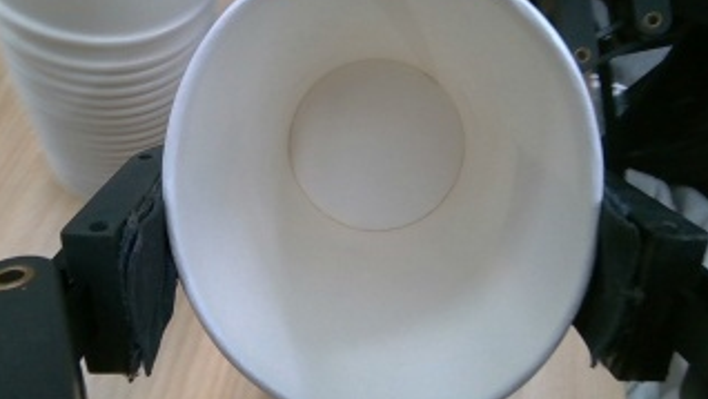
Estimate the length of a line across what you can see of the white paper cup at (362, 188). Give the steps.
Physical size ≈ 7.1 cm
Edge pixels: (163, 188), (600, 188)
Size in the image = 600 − 163 = 437 px
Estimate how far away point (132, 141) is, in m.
0.180
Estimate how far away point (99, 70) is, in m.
0.144
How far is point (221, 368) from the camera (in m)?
0.196
